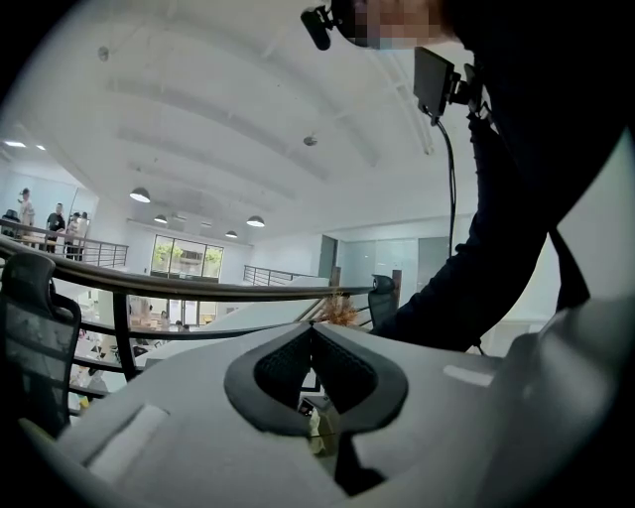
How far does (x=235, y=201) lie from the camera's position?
191.16 inches

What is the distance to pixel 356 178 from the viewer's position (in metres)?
3.292

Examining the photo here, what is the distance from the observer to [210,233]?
5.785m

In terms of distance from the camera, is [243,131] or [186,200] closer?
[243,131]

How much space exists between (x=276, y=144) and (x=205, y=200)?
3.858 meters

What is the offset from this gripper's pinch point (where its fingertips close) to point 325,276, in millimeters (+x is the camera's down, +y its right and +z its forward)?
(705, 272, 4629)

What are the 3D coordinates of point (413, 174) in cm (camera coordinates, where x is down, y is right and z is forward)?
(-149.9, 182.9, 237.8)

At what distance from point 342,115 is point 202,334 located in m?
2.925

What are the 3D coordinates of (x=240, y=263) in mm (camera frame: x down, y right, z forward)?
(504, -3574, 6548)

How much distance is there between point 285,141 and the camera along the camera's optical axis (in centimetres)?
264.5

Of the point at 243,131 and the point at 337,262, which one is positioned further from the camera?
the point at 337,262

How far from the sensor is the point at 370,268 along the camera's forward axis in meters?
4.665

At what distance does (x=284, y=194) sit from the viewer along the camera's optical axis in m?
4.453

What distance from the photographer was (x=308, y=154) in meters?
2.980

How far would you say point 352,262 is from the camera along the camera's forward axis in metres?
5.141

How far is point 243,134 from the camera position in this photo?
89.62 inches

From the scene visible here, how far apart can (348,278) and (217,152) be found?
209.60 inches

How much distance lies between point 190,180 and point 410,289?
739.6 cm

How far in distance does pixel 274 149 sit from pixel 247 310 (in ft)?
10.334

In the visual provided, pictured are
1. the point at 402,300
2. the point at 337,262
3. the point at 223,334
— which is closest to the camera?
the point at 223,334

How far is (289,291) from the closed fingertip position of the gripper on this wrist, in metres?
0.779

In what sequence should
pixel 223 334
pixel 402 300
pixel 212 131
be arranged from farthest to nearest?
pixel 402 300, pixel 212 131, pixel 223 334

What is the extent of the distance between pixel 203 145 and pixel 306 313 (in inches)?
168.12

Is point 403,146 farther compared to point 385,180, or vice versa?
point 385,180

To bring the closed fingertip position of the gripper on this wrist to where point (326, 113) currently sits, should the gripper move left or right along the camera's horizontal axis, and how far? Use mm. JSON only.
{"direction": "right", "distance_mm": 144}

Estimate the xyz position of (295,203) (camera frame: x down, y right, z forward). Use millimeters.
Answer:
(-1631, -733, 4833)

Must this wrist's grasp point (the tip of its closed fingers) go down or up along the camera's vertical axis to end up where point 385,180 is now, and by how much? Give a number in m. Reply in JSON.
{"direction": "up", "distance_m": 1.561}
